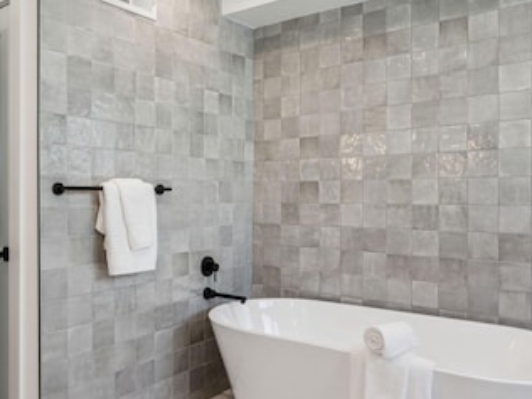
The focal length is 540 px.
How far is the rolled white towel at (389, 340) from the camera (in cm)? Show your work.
Edge pixels: (362, 340), (415, 340)
Real span: about 19.8 cm
Span in the image = 415 - 362 = 53 px
Distance = focal length * real span / span in the image = 540 * 19.8 / 53 = 201.7 cm
